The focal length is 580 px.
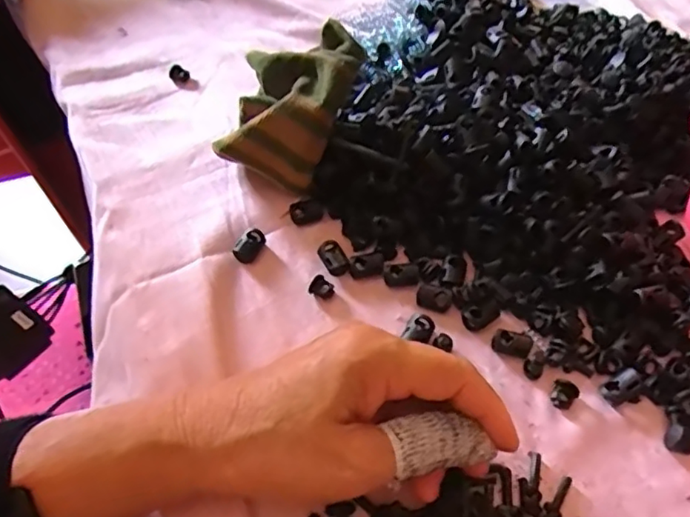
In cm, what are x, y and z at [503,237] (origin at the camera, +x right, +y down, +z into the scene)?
(9.0, -1.2, 33.2)

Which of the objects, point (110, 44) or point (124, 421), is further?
point (110, 44)

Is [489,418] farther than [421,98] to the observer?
No

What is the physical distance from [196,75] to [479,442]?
1.086 feet

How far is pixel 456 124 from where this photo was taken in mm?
358

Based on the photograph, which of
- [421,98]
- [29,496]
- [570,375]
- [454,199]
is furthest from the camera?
[421,98]

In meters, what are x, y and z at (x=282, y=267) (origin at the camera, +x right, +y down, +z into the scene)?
(-0.037, 0.005, 0.346)

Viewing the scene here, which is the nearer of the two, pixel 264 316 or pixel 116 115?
pixel 264 316

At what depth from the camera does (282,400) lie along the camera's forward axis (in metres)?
0.232

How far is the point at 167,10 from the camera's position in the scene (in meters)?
0.481

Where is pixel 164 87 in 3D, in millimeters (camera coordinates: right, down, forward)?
(-132, -125, 428)

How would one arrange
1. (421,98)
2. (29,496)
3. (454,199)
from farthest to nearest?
(421,98) → (454,199) → (29,496)

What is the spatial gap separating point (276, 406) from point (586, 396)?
16.7cm

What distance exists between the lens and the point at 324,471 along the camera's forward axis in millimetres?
223

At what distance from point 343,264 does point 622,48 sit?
25.6 cm

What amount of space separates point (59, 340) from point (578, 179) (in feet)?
1.911

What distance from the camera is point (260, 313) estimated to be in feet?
1.069

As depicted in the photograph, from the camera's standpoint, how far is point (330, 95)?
35.0 cm

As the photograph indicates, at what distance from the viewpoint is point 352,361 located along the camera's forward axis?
0.771 feet

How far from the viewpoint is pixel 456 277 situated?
334mm

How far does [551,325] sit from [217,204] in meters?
0.210

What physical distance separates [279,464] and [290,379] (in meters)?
0.033

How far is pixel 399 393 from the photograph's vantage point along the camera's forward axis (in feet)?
0.798
